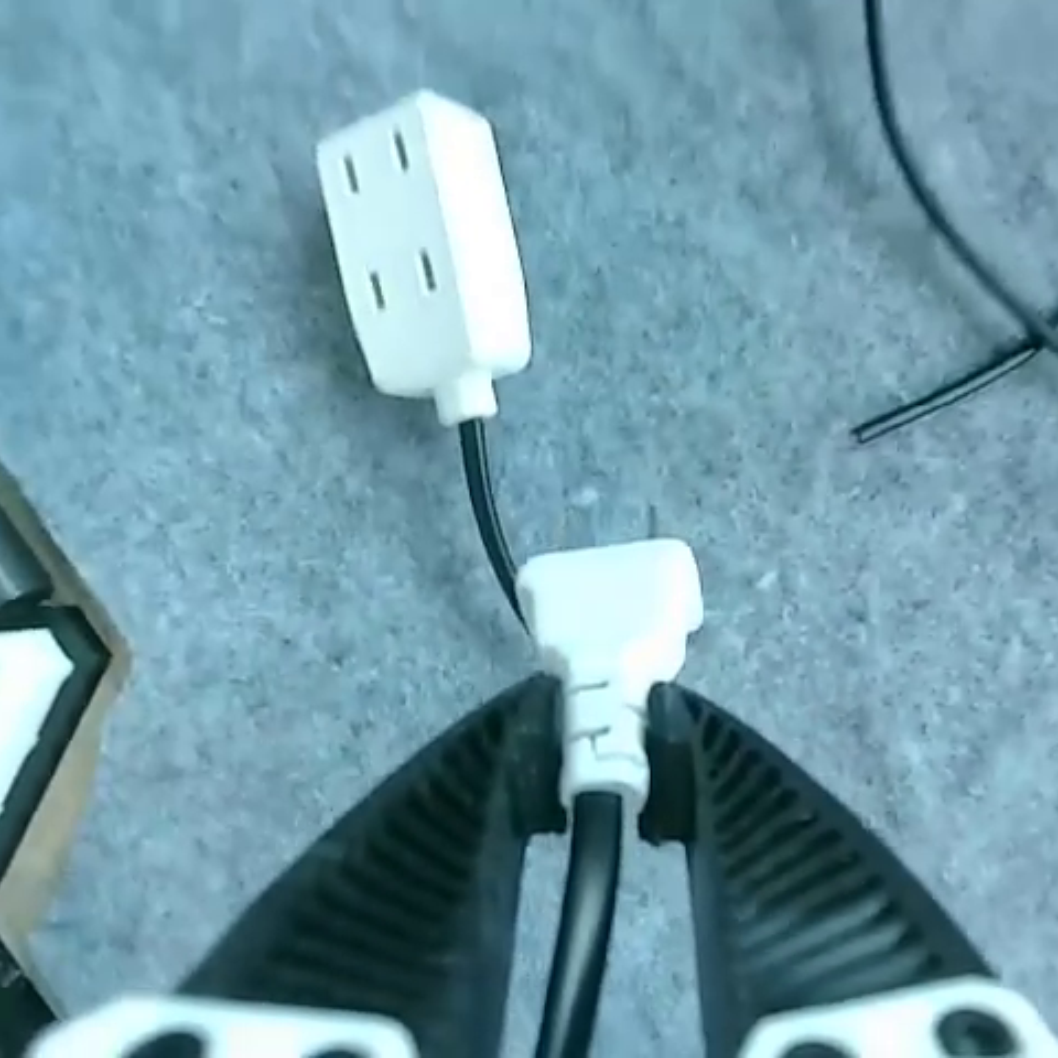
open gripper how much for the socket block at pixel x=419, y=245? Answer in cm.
3.4 cm.
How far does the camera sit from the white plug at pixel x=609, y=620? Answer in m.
0.131 m.
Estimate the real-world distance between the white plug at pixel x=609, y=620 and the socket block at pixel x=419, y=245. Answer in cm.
9.2 cm.
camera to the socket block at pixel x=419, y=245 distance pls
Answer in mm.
184 mm.
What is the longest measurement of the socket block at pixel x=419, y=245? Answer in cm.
5.9 cm.
